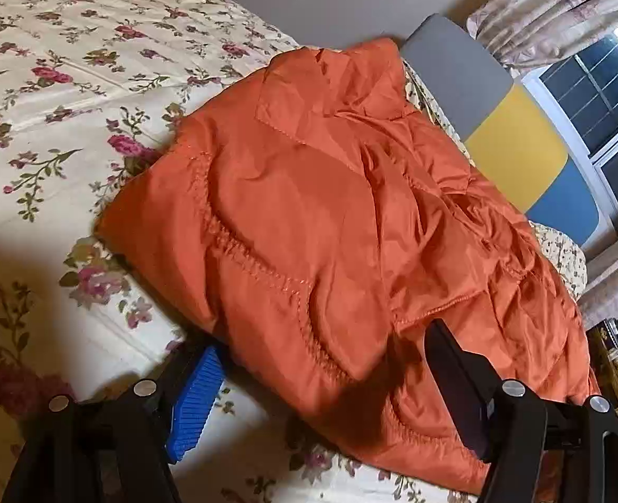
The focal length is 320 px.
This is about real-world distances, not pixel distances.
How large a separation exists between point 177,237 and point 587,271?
1.834 metres

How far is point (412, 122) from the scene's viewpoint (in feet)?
0.851

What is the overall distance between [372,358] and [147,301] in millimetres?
80

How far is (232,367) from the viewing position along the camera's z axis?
4.41 inches

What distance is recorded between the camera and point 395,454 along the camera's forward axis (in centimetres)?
10.1

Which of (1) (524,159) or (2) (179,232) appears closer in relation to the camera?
(2) (179,232)

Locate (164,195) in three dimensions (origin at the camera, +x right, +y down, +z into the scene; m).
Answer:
(-0.044, -0.017, 0.090)

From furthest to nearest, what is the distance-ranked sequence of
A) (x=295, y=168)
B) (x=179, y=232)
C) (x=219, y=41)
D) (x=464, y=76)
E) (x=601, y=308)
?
1. (x=601, y=308)
2. (x=464, y=76)
3. (x=219, y=41)
4. (x=295, y=168)
5. (x=179, y=232)

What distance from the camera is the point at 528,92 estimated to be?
1082mm

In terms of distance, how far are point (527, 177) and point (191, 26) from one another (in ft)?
3.809

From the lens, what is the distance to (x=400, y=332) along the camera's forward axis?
0.117 meters

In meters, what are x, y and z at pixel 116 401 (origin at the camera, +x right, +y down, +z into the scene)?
(-0.050, 0.039, 0.066)

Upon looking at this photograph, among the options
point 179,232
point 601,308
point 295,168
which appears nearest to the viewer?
point 179,232

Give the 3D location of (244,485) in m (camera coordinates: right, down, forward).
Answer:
(-0.022, 0.077, 0.086)

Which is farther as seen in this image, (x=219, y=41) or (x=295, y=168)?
(x=219, y=41)

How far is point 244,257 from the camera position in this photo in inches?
3.72

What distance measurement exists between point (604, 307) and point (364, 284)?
5.871 ft

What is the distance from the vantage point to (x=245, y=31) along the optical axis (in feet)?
1.136

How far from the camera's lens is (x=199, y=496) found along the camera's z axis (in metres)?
0.075

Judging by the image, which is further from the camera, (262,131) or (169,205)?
(262,131)

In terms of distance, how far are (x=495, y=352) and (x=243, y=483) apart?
0.123 metres

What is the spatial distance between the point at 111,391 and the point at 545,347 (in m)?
0.212

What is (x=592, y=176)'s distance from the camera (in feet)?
3.714
